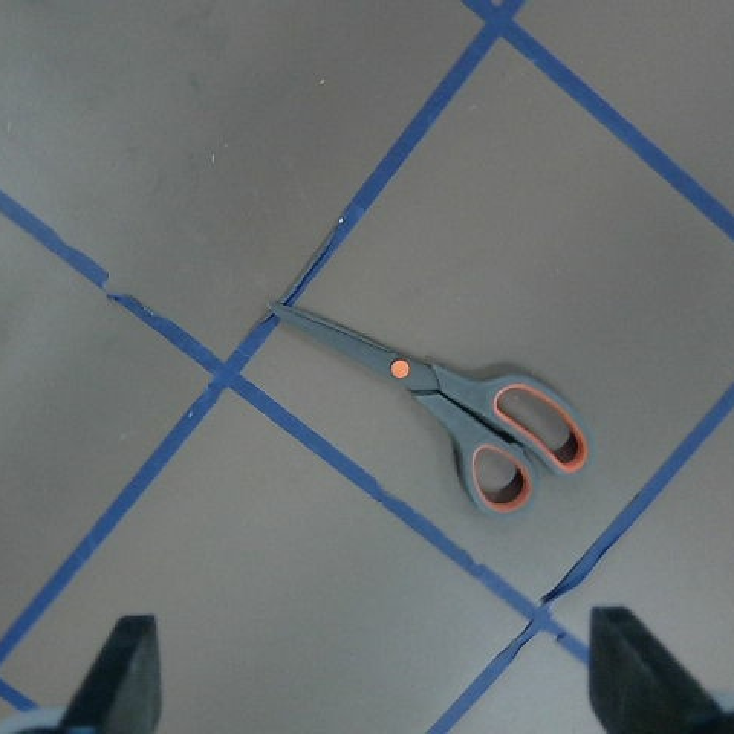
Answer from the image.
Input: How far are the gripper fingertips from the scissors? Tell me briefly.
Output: Around 0.259 metres, I'd say.
